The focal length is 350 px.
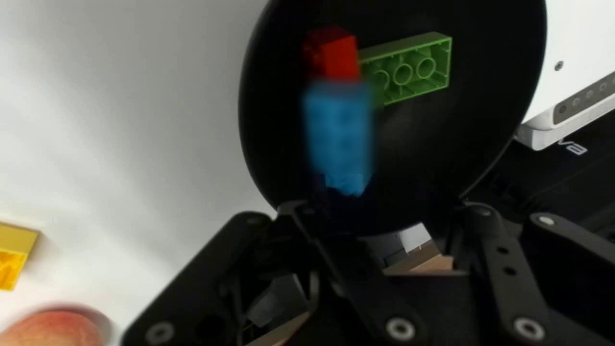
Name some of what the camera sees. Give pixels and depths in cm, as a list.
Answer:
- red block [338,55]: 19.1 cm

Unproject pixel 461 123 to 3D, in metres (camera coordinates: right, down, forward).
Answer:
(0.107, -0.036, 0.248)

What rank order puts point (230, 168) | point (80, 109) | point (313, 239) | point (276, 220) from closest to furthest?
point (313, 239) < point (276, 220) < point (80, 109) < point (230, 168)

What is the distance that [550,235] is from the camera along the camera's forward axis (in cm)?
11.1

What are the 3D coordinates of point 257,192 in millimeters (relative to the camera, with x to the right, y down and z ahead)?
(-38, 14, 261)

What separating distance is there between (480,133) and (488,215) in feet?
0.458

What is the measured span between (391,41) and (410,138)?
7.1cm

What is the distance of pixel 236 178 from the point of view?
0.250 meters

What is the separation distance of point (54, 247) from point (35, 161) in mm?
65

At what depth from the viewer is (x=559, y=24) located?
0.877 feet

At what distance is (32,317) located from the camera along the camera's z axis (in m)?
0.242

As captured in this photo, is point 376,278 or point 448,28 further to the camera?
point 448,28

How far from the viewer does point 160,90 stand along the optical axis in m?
0.208

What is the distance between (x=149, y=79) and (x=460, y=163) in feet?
0.689

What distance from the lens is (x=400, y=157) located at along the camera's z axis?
0.260 metres

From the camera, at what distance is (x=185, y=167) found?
235 millimetres

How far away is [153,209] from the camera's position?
244 mm

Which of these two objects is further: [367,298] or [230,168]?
[230,168]
